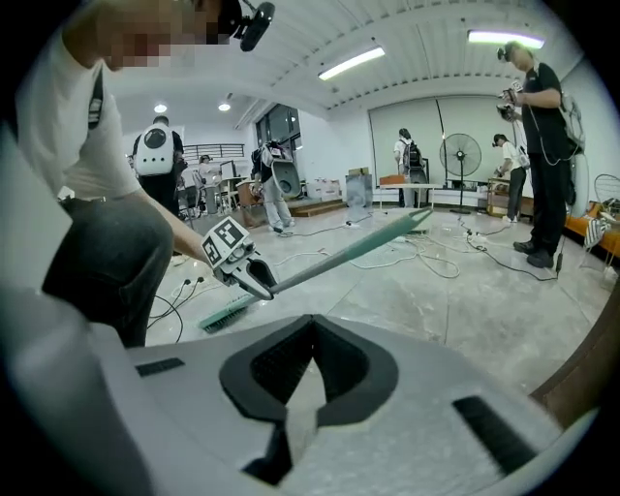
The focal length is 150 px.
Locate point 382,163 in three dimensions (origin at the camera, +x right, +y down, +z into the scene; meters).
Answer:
(1.895, -2.153, 3.447)

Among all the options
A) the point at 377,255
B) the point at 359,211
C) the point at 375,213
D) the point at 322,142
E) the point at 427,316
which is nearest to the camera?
the point at 427,316

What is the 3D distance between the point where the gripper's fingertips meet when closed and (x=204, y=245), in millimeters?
283

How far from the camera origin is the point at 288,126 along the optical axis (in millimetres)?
5370

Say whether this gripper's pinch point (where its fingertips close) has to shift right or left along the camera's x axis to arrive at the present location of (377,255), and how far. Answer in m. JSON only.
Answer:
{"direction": "right", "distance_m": 0.447}

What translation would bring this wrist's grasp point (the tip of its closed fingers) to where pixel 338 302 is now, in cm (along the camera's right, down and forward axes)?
(11.8, 19.1, 46.7)

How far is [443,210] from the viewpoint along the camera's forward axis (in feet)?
7.48

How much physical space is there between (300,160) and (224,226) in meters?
6.17

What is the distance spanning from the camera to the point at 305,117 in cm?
426.3

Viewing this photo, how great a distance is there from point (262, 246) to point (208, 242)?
46.19 inches

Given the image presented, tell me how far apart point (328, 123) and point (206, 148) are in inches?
264.38

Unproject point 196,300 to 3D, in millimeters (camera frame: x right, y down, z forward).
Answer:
(-613, 306, 635)

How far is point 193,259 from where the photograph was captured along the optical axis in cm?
127.7

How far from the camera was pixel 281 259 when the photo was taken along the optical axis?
1.07 meters

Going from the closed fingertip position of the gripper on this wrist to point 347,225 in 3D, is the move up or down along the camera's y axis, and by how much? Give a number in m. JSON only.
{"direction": "up", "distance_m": 0.271}

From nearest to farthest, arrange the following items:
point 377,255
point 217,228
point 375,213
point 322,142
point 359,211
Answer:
point 217,228, point 377,255, point 375,213, point 359,211, point 322,142

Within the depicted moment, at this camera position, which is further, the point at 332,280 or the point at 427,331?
the point at 332,280

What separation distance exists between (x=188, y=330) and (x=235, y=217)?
2.37 metres

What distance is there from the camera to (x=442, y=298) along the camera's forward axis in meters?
0.47

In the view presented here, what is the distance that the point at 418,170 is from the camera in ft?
6.90

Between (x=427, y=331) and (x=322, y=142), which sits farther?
(x=322, y=142)

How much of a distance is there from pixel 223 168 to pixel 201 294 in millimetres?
3626

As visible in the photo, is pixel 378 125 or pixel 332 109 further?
pixel 332 109

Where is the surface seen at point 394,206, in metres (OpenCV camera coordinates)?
(2.024, -0.889, 3.250)

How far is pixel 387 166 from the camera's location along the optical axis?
3391 millimetres

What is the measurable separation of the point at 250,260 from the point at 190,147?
9435mm

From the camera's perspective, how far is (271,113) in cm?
572.5
